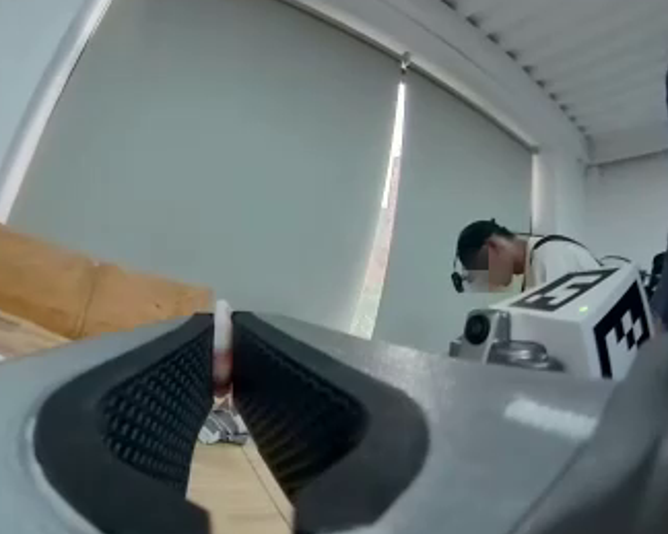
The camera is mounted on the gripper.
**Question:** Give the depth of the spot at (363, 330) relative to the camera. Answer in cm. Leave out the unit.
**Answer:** 177.7

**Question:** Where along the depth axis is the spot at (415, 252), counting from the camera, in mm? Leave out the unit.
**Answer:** 1926

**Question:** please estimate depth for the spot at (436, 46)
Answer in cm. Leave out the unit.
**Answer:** 177.8

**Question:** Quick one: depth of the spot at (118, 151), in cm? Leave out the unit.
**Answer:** 98.4

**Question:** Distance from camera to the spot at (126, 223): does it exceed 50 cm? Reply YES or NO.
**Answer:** YES

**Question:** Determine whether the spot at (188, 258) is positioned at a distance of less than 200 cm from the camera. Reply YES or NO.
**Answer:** YES

